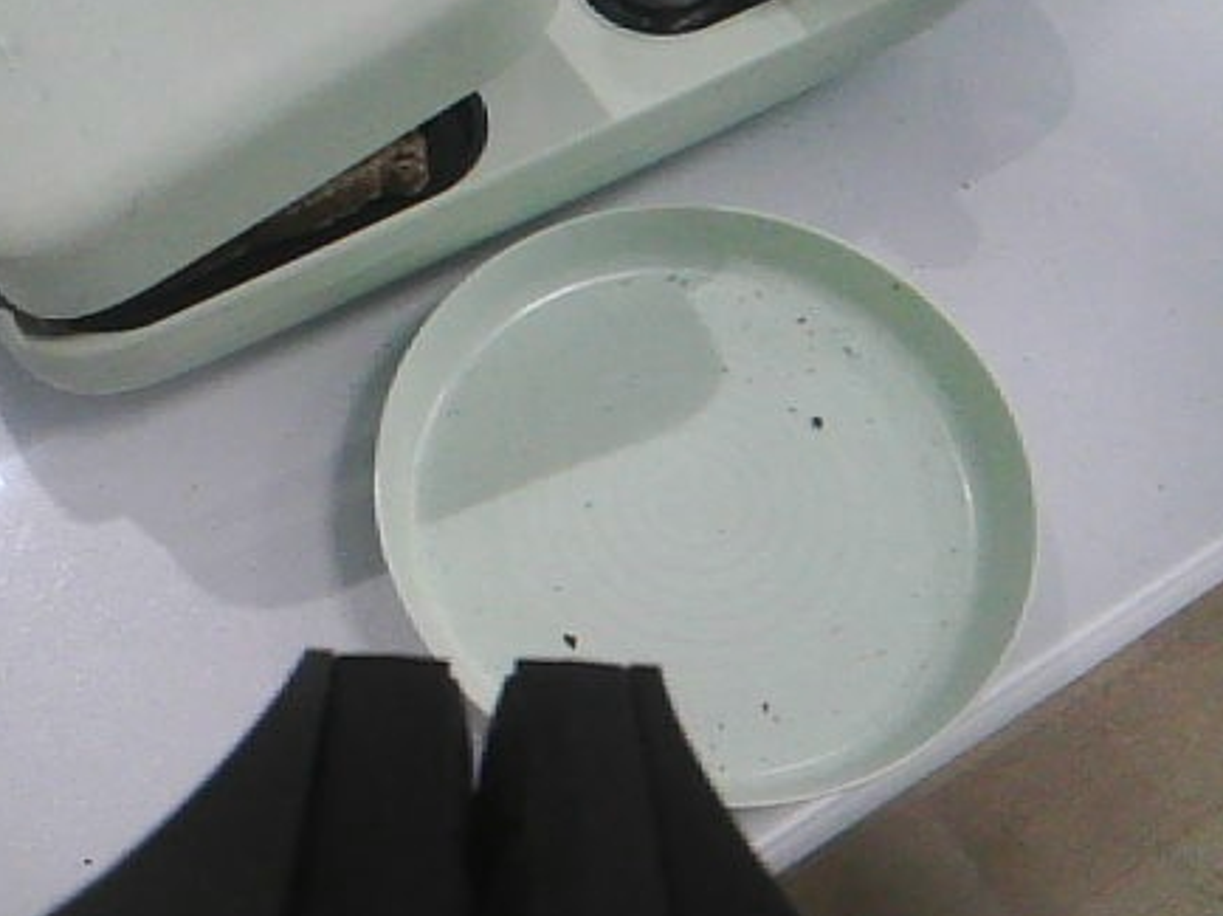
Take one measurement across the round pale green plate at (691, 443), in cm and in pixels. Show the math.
Real span ≈ 18.4 cm
Edge pixels: (398, 371), (1017, 612)
Span in pixels = √((1017 - 398)² + (612 - 371)²) = 664 px
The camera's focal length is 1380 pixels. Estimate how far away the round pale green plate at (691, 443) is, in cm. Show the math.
Distance = focal length × real span / span in pixels = 1380 × 18.4 / 664 = 38.2 cm
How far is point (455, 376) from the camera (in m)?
0.413
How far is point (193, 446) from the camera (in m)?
0.408
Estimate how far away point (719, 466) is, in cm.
40.5
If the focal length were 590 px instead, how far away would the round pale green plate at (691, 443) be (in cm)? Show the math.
Distance = focal length × real span / span in pixels = 590 × 18.4 / 664 = 16.3 cm
